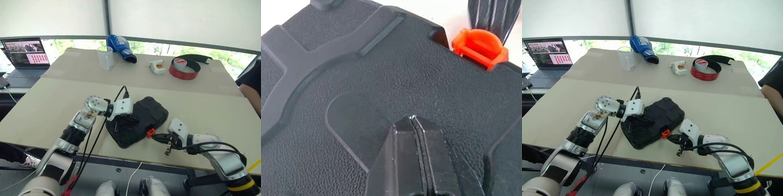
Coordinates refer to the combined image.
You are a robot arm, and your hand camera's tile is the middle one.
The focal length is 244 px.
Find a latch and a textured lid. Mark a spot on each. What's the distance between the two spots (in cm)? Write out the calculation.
Latch: pixel (479, 46), depth: about 12.5 cm
Textured lid: pixel (350, 75), depth: about 14.0 cm
Gap across the image: about 7.0 cm
Depth gap = 14.0 - 12.5 = 1.5 cm
Distance = sqrt(gap across the image^2 + depth gap^2) = sqrt(7.0^2 + 1.5^2) = 7.2 cm
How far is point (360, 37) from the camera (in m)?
0.147
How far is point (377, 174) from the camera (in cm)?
6.6
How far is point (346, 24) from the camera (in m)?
0.155
